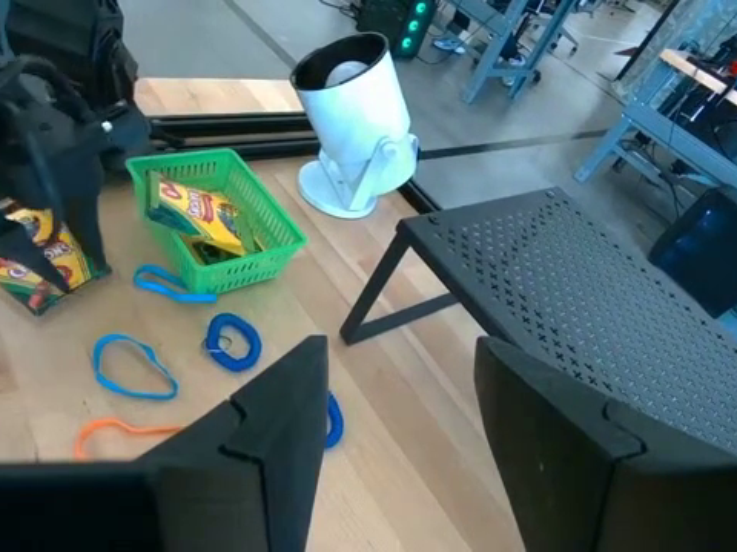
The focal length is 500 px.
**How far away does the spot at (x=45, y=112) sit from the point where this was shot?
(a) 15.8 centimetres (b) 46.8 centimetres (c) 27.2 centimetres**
c

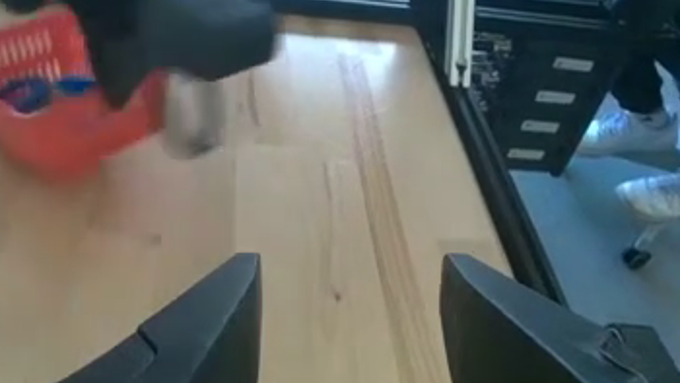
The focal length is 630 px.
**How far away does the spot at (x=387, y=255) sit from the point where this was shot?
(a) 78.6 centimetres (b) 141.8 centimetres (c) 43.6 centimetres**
c

